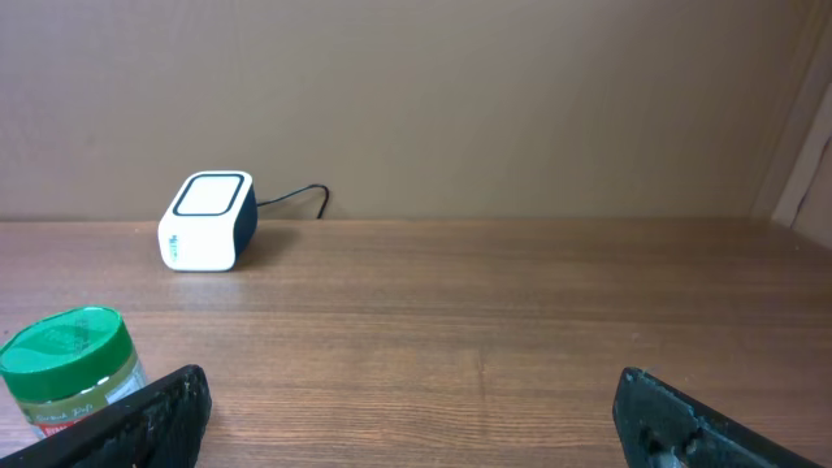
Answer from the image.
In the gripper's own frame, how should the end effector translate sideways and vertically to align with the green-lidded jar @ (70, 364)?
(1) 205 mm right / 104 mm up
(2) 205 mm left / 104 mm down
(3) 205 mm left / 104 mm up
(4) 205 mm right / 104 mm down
2
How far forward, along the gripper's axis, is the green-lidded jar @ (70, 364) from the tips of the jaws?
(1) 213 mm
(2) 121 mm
2
